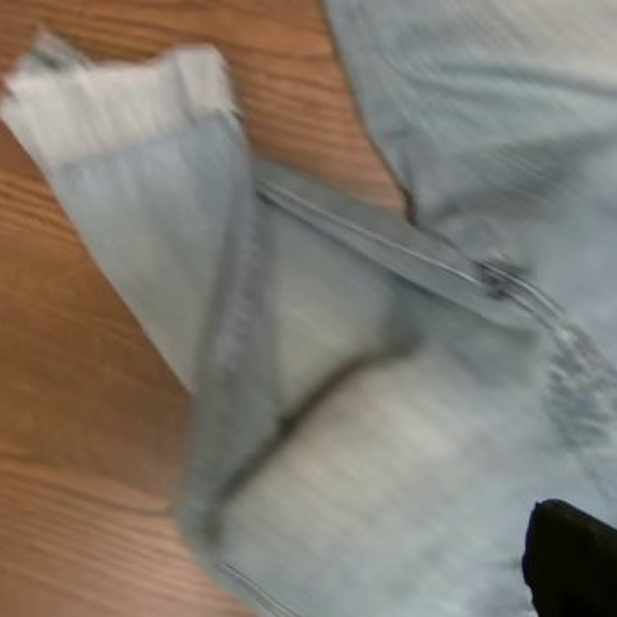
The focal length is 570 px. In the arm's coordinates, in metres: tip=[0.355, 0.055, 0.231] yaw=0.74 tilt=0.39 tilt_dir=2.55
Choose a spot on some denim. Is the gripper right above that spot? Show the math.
Denim: at (524, 349)
Where the gripper would land: (294, 344)
Error right in the picture: about 0.128 m
Error up in the picture: about 0.001 m
Picture right, in the arm's axes = (cos(yaw), sin(yaw)) = (cos(0.74), sin(0.74)) = (0.738, 0.674)
Picture up, in the arm's axes = (-sin(yaw), cos(yaw)) = (-0.674, 0.738)
Move = error right * picture right + error up * picture up = 0.128 * (0.738, 0.674) + 0.001 * (-0.674, 0.738) = (0.094, 0.087) m
New position = tip + move = (0.355, 0.055) + (0.094, 0.087) = (0.449, 0.142) m
Length of the move = sqrt(0.094^2 + 0.087^2) = 0.128 m
Lined up (within 0.02 m)? 0.128 >= 0.02, so no
